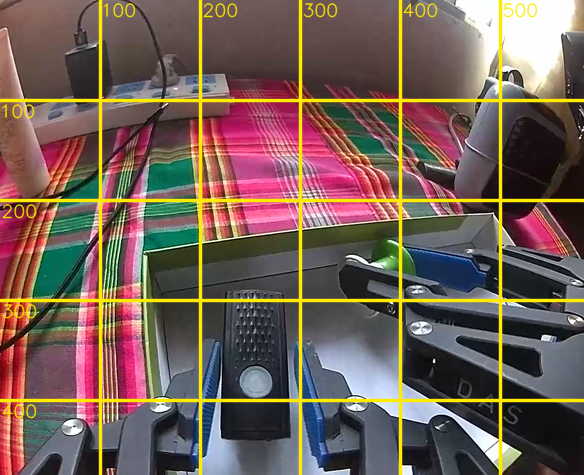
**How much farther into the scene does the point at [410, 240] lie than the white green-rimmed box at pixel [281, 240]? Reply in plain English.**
Behind the white green-rimmed box at pixel [281, 240], at a greater camera distance, sits the point at [410, 240], by 0.037 metres.

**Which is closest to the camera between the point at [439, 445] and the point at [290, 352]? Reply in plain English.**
Looking at the point at [439, 445] and the point at [290, 352], the camera sits closer to the point at [439, 445].

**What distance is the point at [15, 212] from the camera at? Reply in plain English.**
The point at [15, 212] lies at roughly 0.162 metres from the camera.

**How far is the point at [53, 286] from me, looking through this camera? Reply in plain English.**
The distance between the camera and the point at [53, 286] comes out to 0.133 metres.

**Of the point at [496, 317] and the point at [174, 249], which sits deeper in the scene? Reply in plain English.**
Between the point at [174, 249] and the point at [496, 317], the one that lies farther from the camera is the point at [174, 249].

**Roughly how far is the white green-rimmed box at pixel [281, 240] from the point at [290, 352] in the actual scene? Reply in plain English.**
In the real scene, the white green-rimmed box at pixel [281, 240] and the point at [290, 352] are separated by 0.054 metres, point to point.

